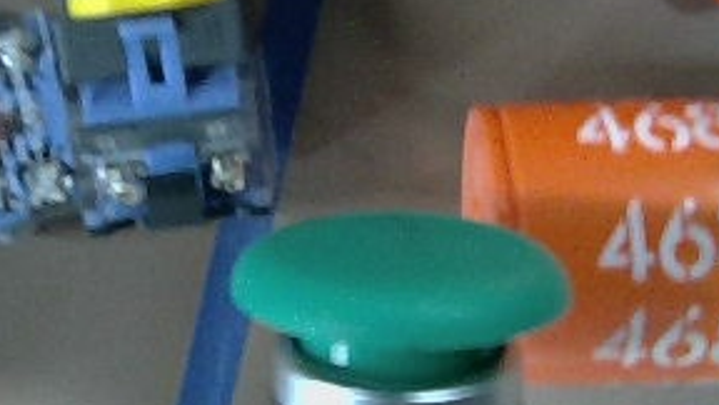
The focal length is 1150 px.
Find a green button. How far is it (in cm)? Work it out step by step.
Pixel: (395, 298)
Edge pixels: (235, 300), (567, 300)
Apparent size = 567 - 235 = 332 px
Physical size ~ 3.7 cm
Distance from the camera = focal length * physical size / apparent size = 1150 * 3.7 / 332 = 12.8 cm
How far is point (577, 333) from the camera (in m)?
0.171
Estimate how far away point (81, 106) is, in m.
0.177
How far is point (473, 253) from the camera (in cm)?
13.6
